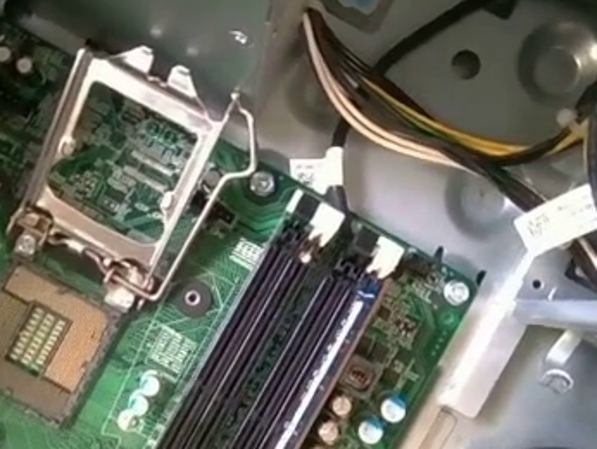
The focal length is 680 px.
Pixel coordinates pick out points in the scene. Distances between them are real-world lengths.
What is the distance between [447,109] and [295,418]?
117 millimetres

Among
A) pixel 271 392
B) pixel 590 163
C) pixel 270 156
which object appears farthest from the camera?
pixel 270 156

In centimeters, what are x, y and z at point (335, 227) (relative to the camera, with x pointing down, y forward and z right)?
(0.1, 20.8, 1.1)

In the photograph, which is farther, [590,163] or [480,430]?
[480,430]

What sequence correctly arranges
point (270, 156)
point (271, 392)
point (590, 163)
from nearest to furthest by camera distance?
point (590, 163) → point (271, 392) → point (270, 156)

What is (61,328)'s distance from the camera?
0.21 meters

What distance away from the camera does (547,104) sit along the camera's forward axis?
250mm

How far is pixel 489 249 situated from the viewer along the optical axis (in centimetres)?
24.2

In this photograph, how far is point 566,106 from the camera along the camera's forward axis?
250 mm

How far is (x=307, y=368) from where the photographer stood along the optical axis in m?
0.21

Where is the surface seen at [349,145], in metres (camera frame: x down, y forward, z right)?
(-0.026, 0.238, 0.016)

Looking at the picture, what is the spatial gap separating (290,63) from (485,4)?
0.226 feet

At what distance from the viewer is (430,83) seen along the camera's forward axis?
0.24 meters

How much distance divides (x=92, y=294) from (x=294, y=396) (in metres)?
0.07

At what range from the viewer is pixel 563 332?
226mm

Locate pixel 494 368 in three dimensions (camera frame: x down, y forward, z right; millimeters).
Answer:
(48, 232, 65)

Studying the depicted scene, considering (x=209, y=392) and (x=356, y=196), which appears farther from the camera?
(x=356, y=196)

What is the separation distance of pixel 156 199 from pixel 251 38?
0.08 meters

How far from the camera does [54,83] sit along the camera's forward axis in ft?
0.72

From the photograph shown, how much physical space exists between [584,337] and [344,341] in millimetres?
86

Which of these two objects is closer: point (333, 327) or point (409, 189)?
point (333, 327)

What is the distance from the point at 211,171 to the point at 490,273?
0.10m

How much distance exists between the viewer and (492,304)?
23.8 cm
